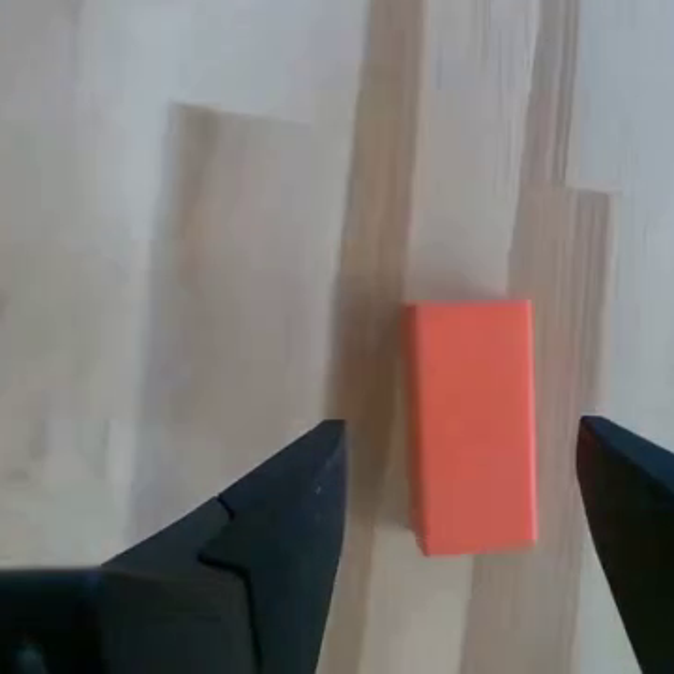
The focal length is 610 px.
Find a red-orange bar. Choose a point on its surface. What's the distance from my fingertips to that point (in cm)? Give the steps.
Where the fingertips would meet: at (471, 442), depth ≈ 10.9 cm
Red-orange bar: at (468, 337), depth ≈ 14.3 cm
Forward = object depth − fingertip depth = 14.3 − 10.9 = 3.4 cm
Right of the fingertips ≈ 0.3 cm
Down from the fingertips ≈ -1.9 cm
Straight-line distance = √(forward² + right² + down²) = √(3.4² + 0.3² + (-1.9)²) = 3.9 cm
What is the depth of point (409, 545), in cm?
16.3
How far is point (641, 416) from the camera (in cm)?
17.4
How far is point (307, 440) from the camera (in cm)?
9.5
